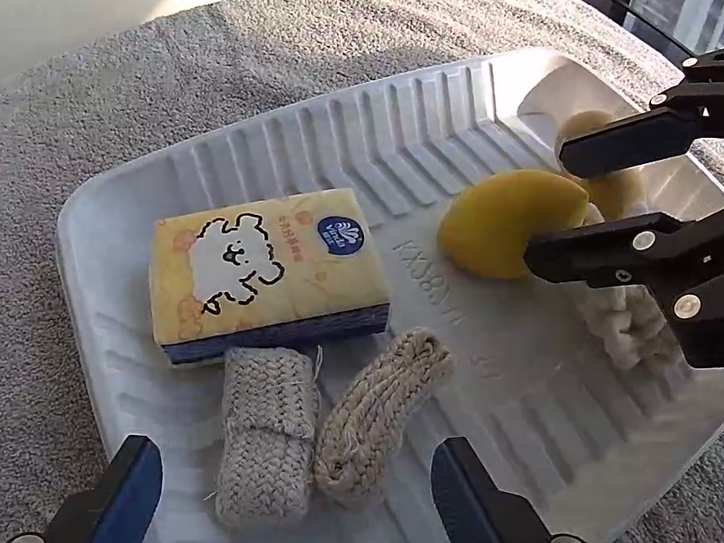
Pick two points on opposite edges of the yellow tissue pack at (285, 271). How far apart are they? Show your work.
Actual span ≈ 7.4 cm
Edges: (150, 295), (376, 256)
Apparent span = √((376 - 150)² + (295 - 256)²) = 229 px
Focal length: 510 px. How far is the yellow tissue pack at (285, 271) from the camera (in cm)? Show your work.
Distance from the camera = focal length · actual span / apparent span = 510 · 7.4 / 229 = 16.5 cm
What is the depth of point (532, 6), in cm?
32.2
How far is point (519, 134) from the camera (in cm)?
23.0
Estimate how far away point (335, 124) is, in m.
0.21
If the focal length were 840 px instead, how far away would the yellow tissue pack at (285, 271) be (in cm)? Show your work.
Distance from the camera = focal length · actual span / apparent span = 840 · 7.4 / 229 = 27.1 cm
